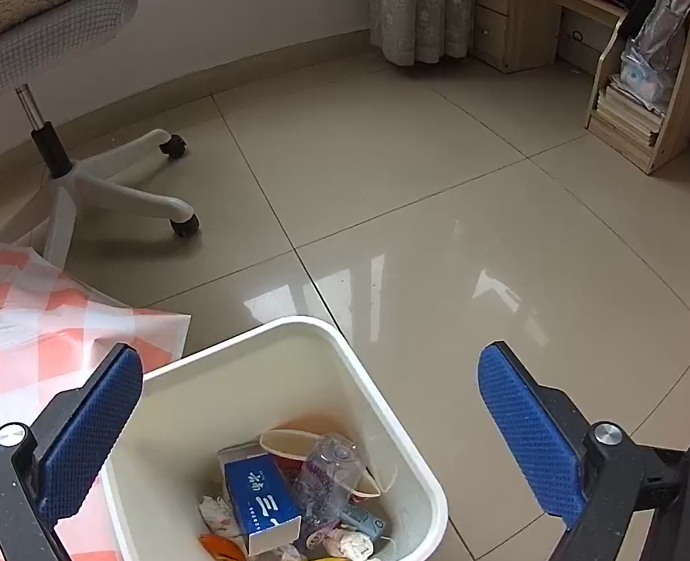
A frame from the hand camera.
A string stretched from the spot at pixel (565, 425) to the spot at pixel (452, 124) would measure 40.8 inches.
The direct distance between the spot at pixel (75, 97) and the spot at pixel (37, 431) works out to 52.2 inches.
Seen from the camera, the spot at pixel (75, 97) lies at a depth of 38.7 inches.
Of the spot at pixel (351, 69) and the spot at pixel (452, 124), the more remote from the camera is the spot at pixel (351, 69).
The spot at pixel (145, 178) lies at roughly 36.4 inches from the camera.
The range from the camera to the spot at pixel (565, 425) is 3.0 inches.
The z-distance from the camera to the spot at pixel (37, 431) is 2.6 inches.
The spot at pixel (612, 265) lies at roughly 27.1 inches from the camera.
